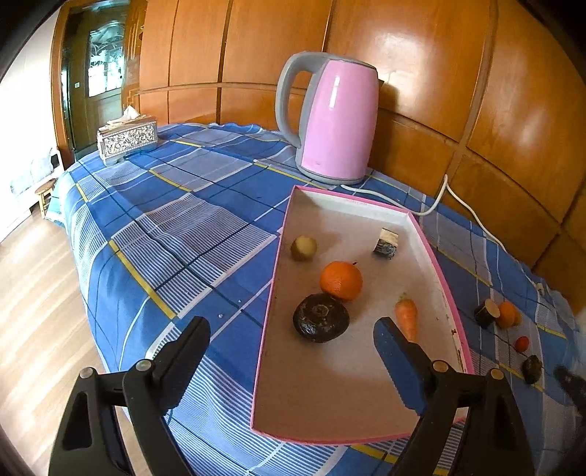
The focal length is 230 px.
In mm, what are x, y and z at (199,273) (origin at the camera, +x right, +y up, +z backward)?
(-91, -18, -211)

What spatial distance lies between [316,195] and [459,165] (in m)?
0.383

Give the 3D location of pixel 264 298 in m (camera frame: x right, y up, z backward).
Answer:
(-0.024, -0.039, -0.202)

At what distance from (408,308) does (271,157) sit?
407 millimetres

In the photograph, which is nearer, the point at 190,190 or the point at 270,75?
the point at 190,190

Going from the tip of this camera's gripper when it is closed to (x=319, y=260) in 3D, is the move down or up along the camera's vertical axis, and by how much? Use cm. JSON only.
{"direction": "up", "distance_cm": 2.9}

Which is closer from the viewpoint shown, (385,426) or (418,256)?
(385,426)

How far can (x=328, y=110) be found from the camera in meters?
0.312

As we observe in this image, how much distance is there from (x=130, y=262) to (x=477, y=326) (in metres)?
0.436

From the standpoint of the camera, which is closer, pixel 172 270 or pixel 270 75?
pixel 172 270

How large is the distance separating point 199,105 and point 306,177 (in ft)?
2.130

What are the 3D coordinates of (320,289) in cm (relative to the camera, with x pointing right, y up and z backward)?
(2.8, -3.3, -21.6)

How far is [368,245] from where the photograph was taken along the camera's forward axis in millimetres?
277

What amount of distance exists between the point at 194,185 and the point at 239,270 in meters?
0.215

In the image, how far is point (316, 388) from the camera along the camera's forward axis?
0.483ft

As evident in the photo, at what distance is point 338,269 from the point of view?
19.3 centimetres

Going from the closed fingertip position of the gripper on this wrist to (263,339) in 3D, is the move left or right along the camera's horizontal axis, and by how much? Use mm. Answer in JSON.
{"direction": "left", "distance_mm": 19}

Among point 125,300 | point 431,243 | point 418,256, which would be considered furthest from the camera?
point 431,243

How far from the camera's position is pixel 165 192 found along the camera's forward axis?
322 mm

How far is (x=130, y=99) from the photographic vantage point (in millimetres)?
884

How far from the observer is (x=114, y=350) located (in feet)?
0.572

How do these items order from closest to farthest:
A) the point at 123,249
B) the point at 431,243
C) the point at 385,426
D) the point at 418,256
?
the point at 385,426 → the point at 123,249 → the point at 418,256 → the point at 431,243

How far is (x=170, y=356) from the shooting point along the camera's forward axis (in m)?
0.072

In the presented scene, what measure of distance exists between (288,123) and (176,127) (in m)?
0.561

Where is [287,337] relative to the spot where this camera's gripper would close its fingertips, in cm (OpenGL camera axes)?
(-0.3, -3.2, -4.5)

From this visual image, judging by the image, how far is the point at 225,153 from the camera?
45.6 cm

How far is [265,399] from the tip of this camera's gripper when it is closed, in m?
0.071
